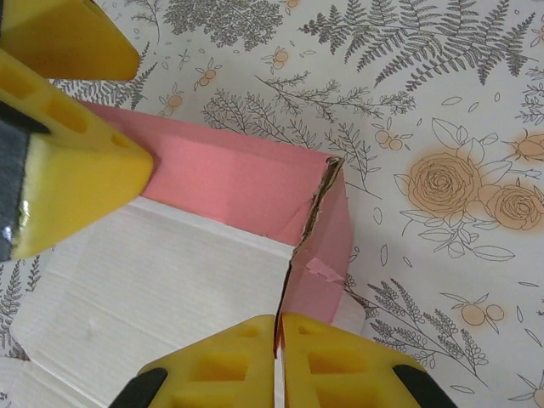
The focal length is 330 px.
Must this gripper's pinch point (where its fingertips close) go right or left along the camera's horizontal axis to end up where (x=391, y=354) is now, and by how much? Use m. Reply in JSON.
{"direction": "right", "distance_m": 0.023}

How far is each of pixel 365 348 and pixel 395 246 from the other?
0.143m

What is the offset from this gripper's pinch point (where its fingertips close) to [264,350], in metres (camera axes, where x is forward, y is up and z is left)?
(-0.024, 0.005, 0.003)

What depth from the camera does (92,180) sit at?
8.0cm

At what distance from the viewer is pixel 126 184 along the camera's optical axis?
0.094 metres

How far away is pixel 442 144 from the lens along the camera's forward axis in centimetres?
21.0

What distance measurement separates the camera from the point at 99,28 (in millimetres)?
156

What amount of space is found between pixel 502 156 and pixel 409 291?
0.100 m

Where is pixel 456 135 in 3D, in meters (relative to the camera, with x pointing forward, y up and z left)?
(0.210, 0.043, -0.116)

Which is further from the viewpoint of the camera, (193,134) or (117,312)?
(117,312)

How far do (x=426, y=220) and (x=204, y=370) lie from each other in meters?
0.172

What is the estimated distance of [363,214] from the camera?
8.32 inches

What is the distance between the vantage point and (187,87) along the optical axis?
279 mm

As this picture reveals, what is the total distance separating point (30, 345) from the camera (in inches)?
9.82

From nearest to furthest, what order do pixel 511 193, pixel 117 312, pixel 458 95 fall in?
pixel 511 193
pixel 458 95
pixel 117 312

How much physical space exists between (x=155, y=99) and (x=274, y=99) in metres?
0.107

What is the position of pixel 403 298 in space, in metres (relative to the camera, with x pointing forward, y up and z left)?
(0.192, -0.055, -0.075)

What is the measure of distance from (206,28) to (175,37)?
0.102 feet

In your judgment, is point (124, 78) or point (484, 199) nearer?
point (124, 78)

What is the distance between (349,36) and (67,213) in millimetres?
240

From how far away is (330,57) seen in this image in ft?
0.821

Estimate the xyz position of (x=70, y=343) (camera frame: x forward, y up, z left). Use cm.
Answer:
(24.1, -10.3, 15.0)

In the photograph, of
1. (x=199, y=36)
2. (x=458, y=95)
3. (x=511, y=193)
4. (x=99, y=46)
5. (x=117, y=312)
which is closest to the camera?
(x=99, y=46)

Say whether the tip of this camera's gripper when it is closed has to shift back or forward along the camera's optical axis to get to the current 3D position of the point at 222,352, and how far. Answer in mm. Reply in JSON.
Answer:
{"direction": "back", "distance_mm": 23}

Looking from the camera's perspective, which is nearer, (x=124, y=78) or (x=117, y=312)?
(x=124, y=78)

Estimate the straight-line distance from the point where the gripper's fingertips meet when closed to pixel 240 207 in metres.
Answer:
0.036

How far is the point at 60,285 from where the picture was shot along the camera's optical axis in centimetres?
25.7
